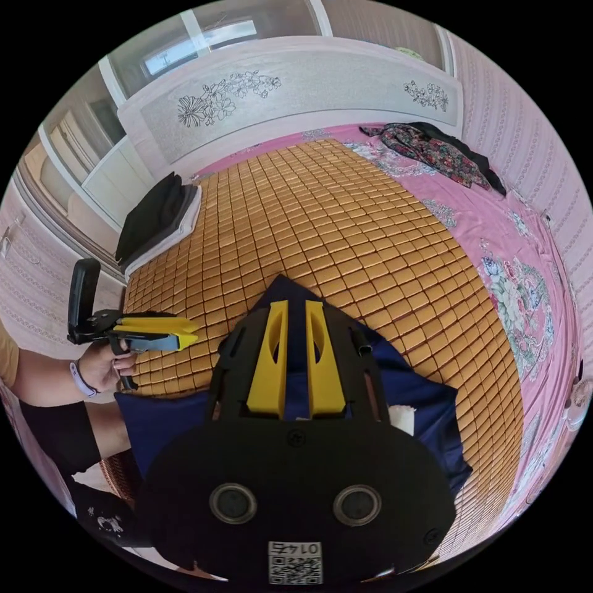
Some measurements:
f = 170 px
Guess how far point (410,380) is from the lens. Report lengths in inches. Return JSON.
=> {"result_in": 6.7}
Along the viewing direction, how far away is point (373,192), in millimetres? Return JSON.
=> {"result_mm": 315}
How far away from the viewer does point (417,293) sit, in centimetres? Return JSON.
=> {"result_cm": 22.3}
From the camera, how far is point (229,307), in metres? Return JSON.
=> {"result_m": 0.255}
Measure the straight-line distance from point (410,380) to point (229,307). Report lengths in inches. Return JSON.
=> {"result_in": 10.6}
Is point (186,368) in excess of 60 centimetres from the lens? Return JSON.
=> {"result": false}
